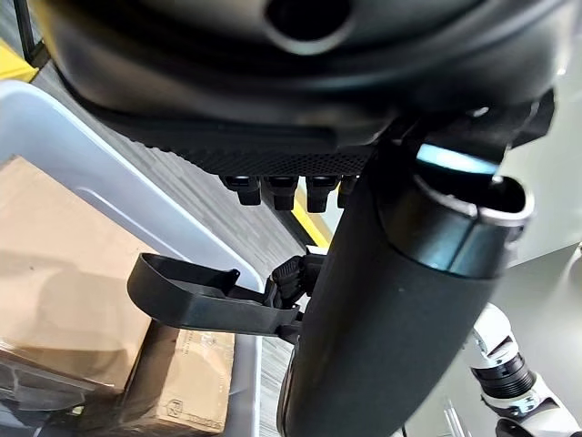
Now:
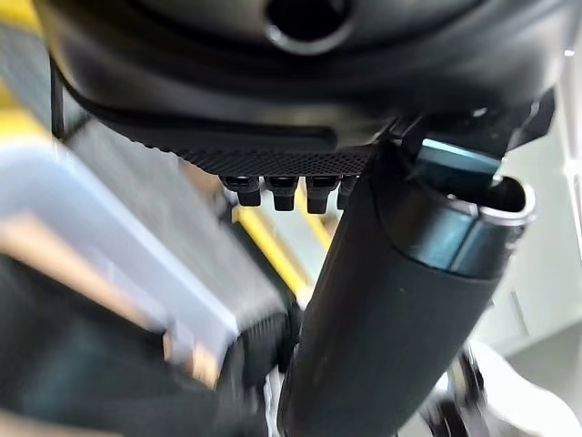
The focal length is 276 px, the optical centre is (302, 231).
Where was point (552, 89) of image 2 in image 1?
on the gripper
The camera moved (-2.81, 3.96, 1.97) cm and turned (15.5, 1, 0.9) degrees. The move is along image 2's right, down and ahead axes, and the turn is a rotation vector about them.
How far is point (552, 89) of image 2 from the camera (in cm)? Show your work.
In image 1: it moves with the camera, so can't triangulate
Depth ≈ 5.6 cm
